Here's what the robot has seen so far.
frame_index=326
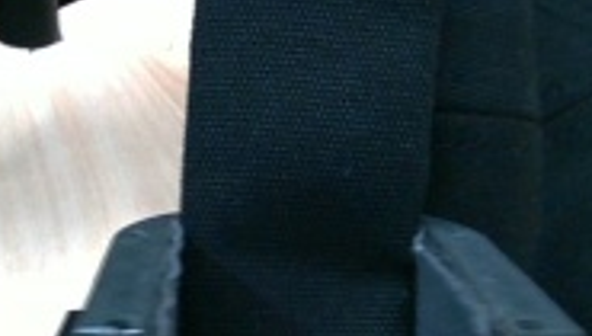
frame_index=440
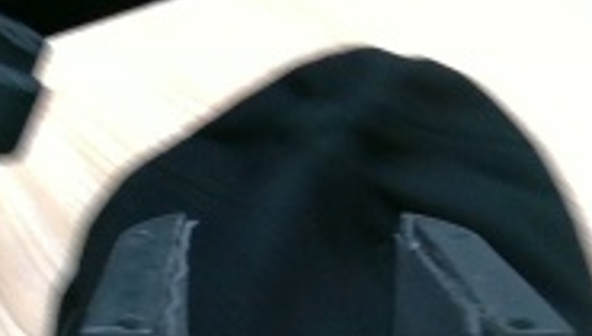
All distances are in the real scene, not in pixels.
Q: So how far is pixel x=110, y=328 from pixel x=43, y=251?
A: 8.6 in
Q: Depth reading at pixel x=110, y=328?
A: 2.8 in
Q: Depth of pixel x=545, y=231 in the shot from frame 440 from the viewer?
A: 8.3 in
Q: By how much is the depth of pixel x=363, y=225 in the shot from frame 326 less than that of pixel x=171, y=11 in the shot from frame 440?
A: 13.5 in
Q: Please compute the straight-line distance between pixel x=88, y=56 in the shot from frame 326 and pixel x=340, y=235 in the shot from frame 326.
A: 12.1 in
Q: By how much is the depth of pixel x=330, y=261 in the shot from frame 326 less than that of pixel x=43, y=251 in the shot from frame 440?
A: 6.9 in
